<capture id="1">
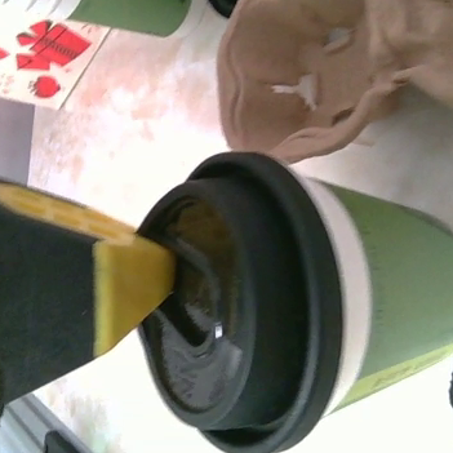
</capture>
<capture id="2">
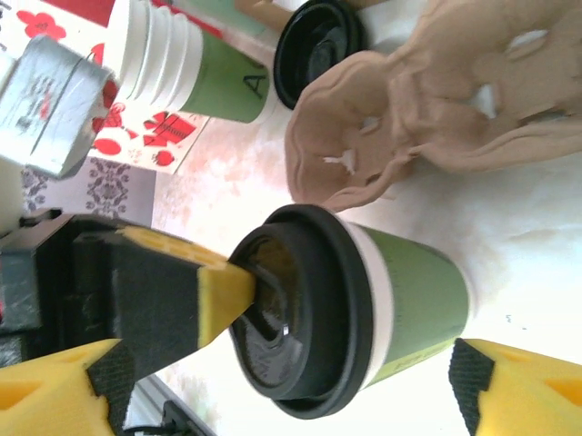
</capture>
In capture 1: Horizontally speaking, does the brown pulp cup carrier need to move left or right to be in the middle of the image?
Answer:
Left
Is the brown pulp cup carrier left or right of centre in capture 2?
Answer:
Right
